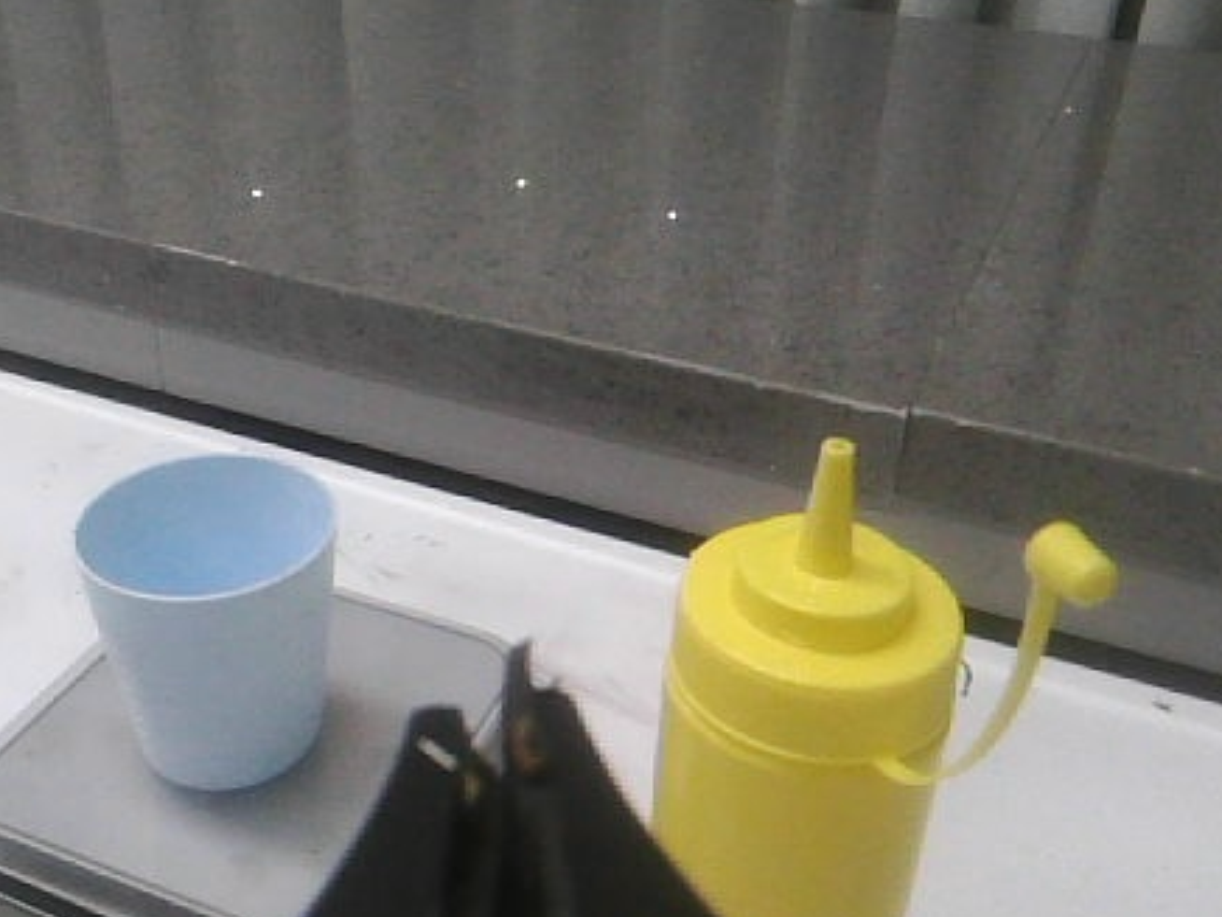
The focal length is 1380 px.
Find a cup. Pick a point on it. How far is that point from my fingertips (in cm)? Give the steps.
Where the fingertips would meet: pixel (506, 809), depth: about 11.7 cm
Cup: pixel (211, 615), depth: about 37.1 cm
Forward = object depth - fingertip depth = 37.1 - 11.7 = 25.4 cm
Right of the fingertips: about -7.3 cm
Down from the fingertips: about 1.8 cm
Total distance = sqrt(forward^2 + right^2 + down^2) = sqrt(25.4^2 + (-7.3)^2 + 1.8^2) = 26.5 cm
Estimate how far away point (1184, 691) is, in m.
0.53
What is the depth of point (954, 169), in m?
0.77
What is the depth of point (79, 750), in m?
0.44
